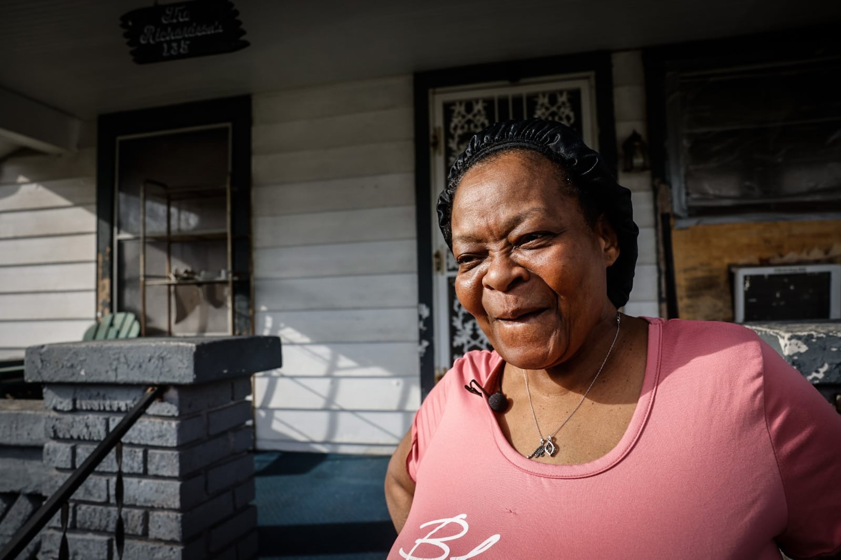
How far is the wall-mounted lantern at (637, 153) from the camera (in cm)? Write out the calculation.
Endpoints: (634, 129), (636, 171)
Actual span ≈ 28.0 cm
Apparent span = √((636 − 634)² + (171 − 129)²) = 42 px
Focal length ≈ 490 px
Depth = focal length × actual span ÷ apparent span = 490 × 28.0 ÷ 42 = 326.7 cm
